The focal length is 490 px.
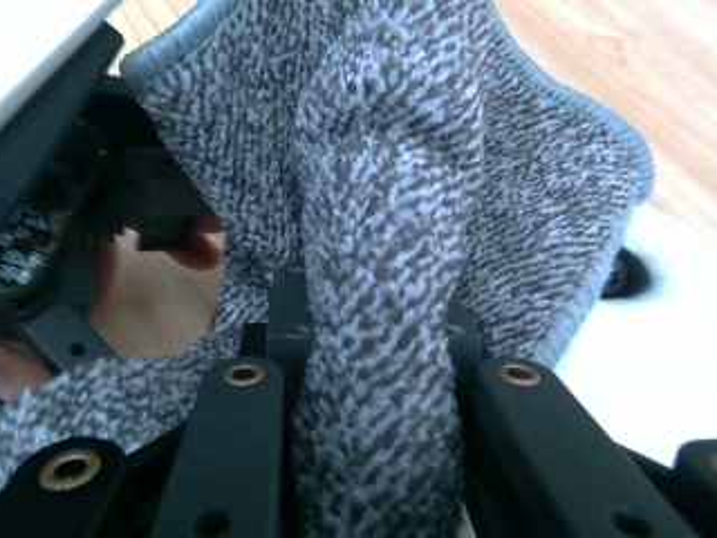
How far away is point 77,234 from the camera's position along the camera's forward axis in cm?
10.8

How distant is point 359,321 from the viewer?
72 millimetres

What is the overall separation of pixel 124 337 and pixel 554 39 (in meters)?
0.240

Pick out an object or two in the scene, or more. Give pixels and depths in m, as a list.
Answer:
- grey knitted sock (399, 169): 0.076 m

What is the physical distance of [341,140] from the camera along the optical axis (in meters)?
0.078

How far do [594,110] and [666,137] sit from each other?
0.413 feet

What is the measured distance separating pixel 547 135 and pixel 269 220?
2.58 inches

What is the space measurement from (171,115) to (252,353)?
0.048 meters

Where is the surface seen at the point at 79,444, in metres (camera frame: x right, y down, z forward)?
(-0.035, 0.022, 0.058)

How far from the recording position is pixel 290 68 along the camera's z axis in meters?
0.091

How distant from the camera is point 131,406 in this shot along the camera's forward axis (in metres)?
0.083

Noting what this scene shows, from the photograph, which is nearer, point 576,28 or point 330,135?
point 330,135

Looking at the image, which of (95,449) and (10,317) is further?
(10,317)

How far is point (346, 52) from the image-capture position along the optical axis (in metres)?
0.078

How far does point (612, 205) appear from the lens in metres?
0.105

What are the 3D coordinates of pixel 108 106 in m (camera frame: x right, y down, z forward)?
(-0.063, -0.041, 0.116)

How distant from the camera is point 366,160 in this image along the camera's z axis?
7.6 centimetres

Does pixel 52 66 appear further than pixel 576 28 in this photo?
No
